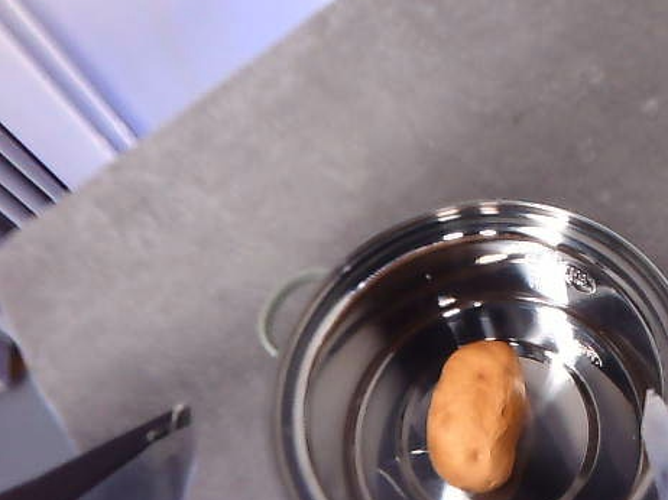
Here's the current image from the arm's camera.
* **lateral correction for the potato at (477, 409):** Right
